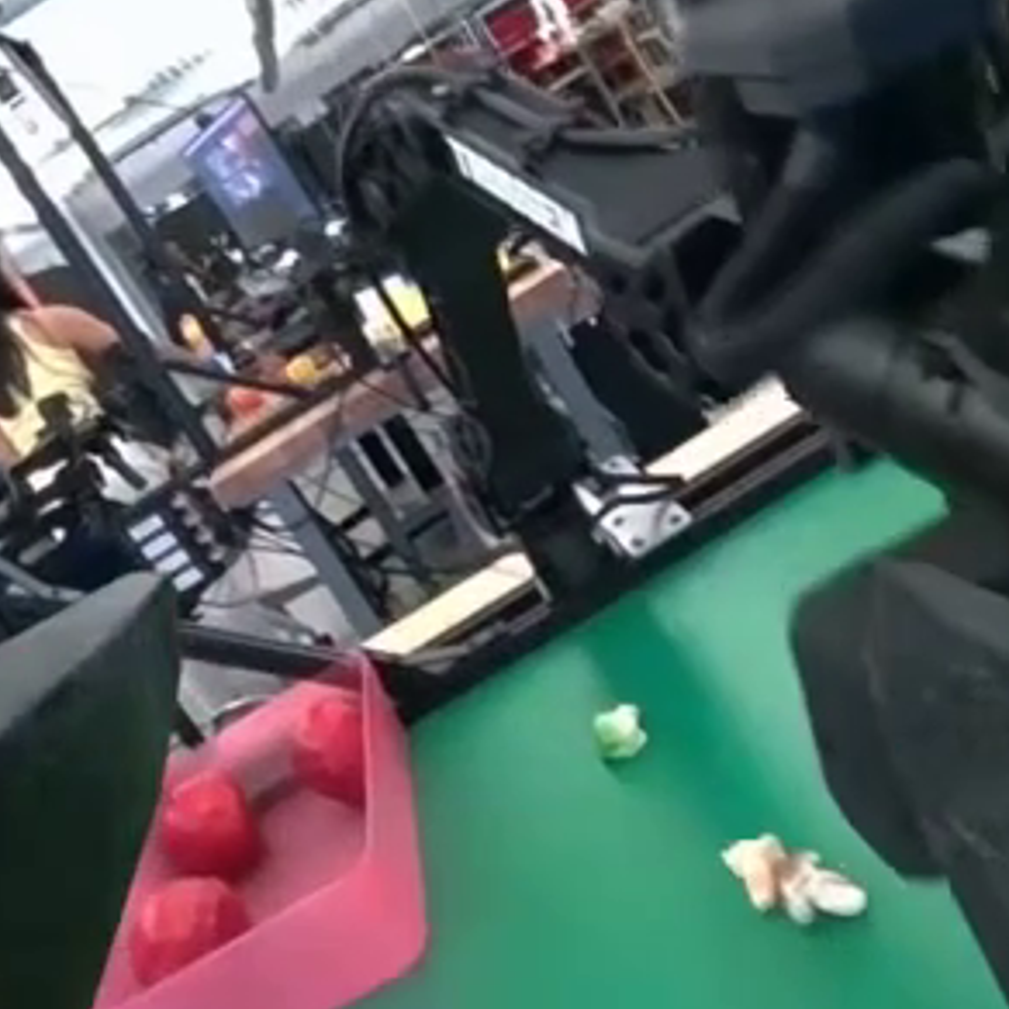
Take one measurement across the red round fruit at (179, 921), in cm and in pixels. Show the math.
Physical span ≈ 6.5 cm
Edge pixels: (129, 951), (234, 891)
Apparent span = √((234 − 129)² + (951 − 891)²) = 121 px
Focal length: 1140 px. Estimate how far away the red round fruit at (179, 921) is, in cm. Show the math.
Distance from the camera = focal length × physical span / apparent span = 1140 × 6.5 / 121 = 61.2 cm
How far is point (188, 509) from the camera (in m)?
2.48
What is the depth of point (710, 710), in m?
0.62
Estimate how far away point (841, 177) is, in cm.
24.2
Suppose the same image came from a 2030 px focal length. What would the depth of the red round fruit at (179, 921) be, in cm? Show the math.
Distance from the camera = focal length × physical span / apparent span = 2030 × 6.5 / 121 = 109.0 cm
